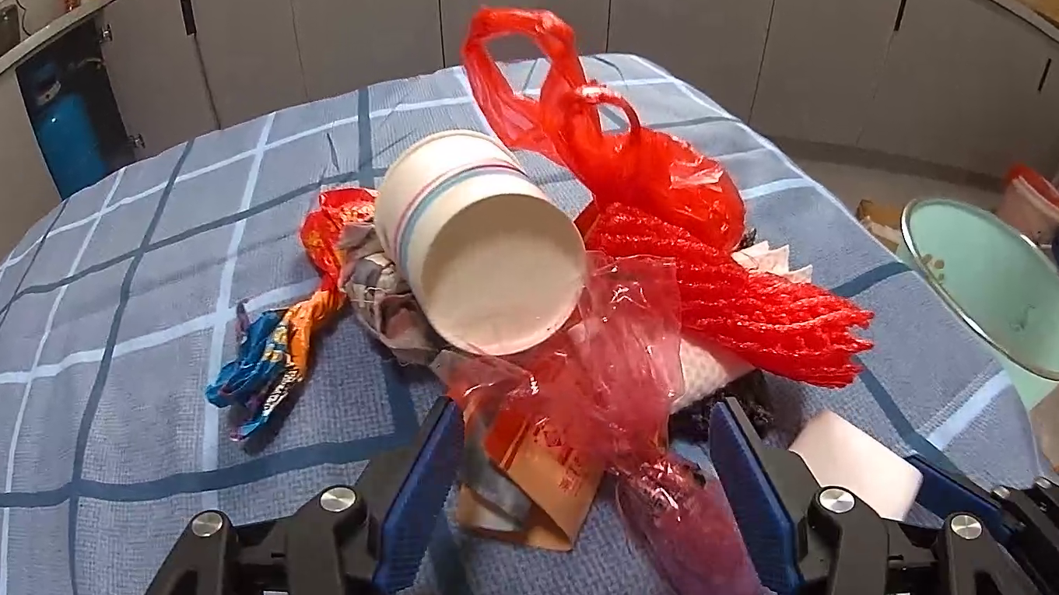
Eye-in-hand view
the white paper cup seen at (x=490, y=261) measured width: 4.6cm.
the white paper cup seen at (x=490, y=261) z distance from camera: 13.2cm.
